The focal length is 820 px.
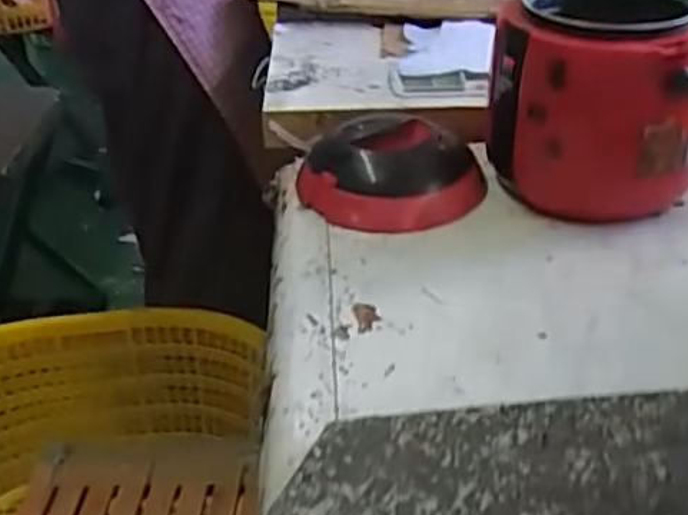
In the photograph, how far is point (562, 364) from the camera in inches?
20.94

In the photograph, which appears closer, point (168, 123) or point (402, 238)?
point (402, 238)

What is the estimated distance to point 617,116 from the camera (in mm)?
605

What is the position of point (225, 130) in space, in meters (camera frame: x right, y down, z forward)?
(-0.155, -0.166, 1.076)

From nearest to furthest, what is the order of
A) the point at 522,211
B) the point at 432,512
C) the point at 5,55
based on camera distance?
the point at 432,512 < the point at 522,211 < the point at 5,55

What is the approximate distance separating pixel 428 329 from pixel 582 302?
0.112m

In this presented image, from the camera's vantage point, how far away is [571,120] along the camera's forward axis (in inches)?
24.20

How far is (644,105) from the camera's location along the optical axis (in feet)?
1.962

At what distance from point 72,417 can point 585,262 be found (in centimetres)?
95.5

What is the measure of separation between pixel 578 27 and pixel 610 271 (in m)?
0.181

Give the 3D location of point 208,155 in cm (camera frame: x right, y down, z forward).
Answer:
(-19.1, -14.4, 115.7)

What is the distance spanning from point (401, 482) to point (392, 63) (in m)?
0.559

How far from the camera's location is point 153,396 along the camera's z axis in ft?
4.254

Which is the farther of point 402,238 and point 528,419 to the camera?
point 402,238

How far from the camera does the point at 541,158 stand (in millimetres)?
646

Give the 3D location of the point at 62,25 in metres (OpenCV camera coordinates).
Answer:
(-0.403, -0.333, 1.185)

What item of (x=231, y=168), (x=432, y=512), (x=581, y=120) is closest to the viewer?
(x=432, y=512)

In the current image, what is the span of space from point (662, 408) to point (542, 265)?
0.553ft

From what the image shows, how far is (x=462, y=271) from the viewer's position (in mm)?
615

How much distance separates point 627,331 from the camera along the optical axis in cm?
54.9

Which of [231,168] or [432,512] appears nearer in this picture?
[432,512]

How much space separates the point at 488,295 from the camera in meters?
0.592
